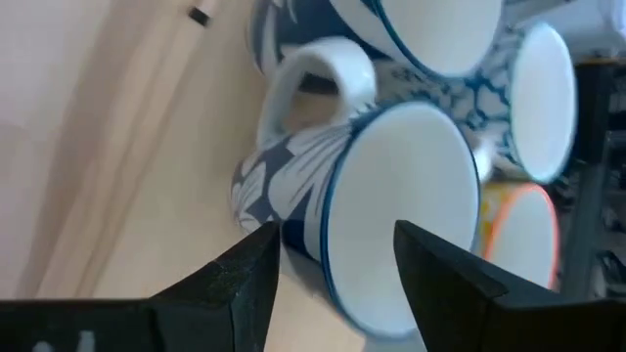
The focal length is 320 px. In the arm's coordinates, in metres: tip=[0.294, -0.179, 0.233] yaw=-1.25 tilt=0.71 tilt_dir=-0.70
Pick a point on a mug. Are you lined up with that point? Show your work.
Mug: at (512, 103)
Spot straight below the gripper: (171, 193)
Gap right in the picture ≈ 0.088 m
Gap up in the picture ≈ 0.053 m
Picture right, in the arm's axes = (cos(yaw), sin(yaw)) = (cos(-1.25), sin(-1.25)) = (0.315, -0.949)
Picture up, in the arm's axes = (-sin(yaw), cos(yaw)) = (0.949, 0.315)
Move = gap right × picture right + gap up × picture up = 0.088 × (0.315, -0.949) + 0.053 × (0.949, 0.315) = (0.078, -0.067) m
New position = tip + move = (0.294, -0.179) + (0.078, -0.067) = (0.372, -0.246) m
Length of the move = √(0.078² + (-0.067)²) = 0.103 m
Lined up (within 0.02 m)? 0.103 ≥ 0.02, so no
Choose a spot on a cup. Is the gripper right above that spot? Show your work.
Cup: at (520, 206)
Spot straight below the gripper: (171, 193)
Gap right in the picture ≈ 0.107 m
Gap up in the picture ≈ 0.004 m
Picture right, in the arm's axes = (cos(yaw), sin(yaw)) = (cos(-1.25), sin(-1.25)) = (0.315, -0.949)
Picture up, in the arm's axes = (-sin(yaw), cos(yaw)) = (0.949, 0.315)
Move = gap right × picture right + gap up × picture up = 0.107 × (0.315, -0.949) + 0.004 × (0.949, 0.315) = (0.038, -0.100) m
New position = tip + move = (0.294, -0.179) + (0.038, -0.100) = (0.332, -0.279) m
Length of the move = √(0.038² + (-0.100)²) = 0.107 m
Lined up (within 0.02 m)? 0.107 ≥ 0.02, so no
